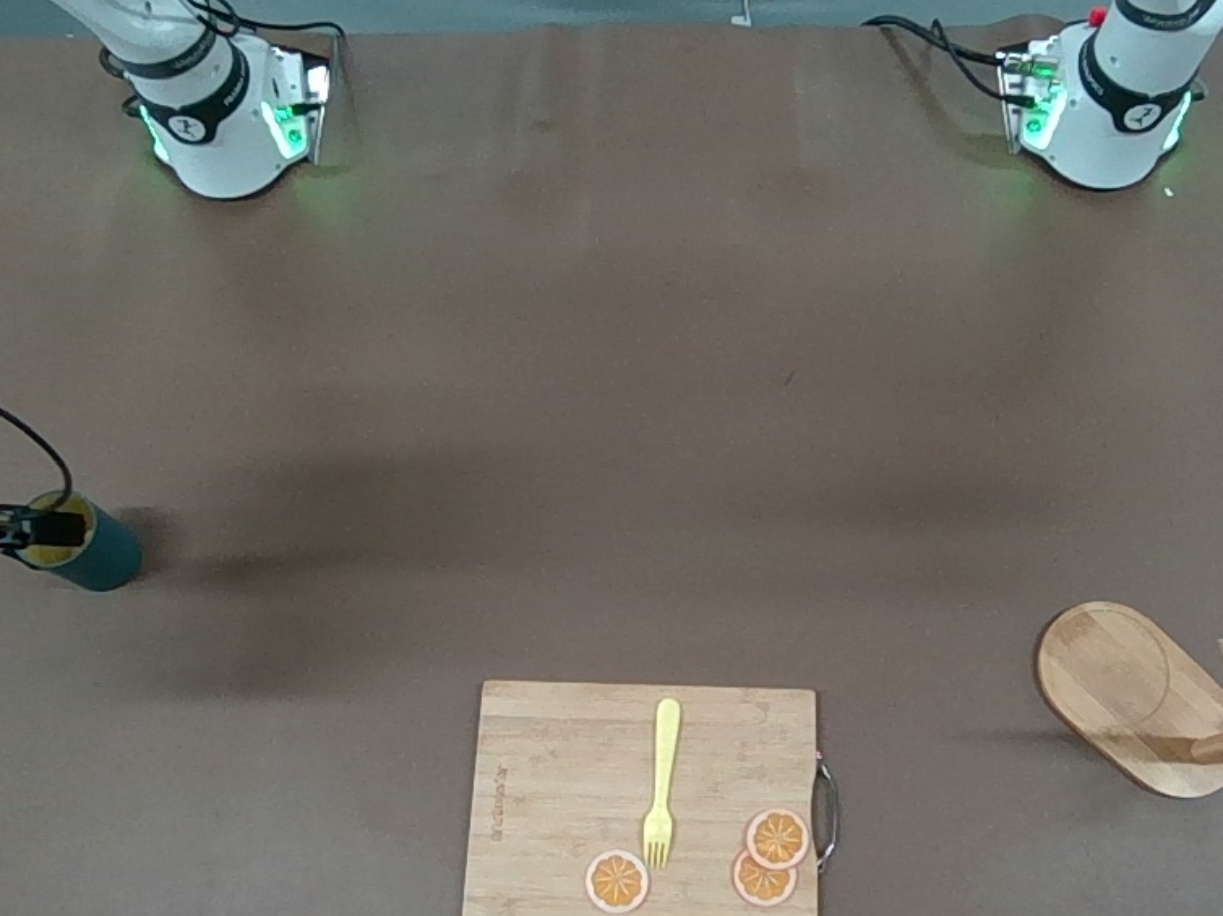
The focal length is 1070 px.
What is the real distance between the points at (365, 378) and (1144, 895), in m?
0.957
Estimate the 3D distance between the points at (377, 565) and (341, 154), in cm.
53.7
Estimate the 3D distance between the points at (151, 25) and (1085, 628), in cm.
111.2
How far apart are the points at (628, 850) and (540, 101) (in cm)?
89.8
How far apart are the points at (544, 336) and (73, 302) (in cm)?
55.5
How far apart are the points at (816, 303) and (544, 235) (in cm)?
33.2
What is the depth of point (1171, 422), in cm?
116.9
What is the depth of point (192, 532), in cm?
114.5
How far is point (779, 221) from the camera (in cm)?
126.8
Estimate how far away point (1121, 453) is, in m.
1.158
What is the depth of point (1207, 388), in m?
1.179
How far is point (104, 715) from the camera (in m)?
1.077
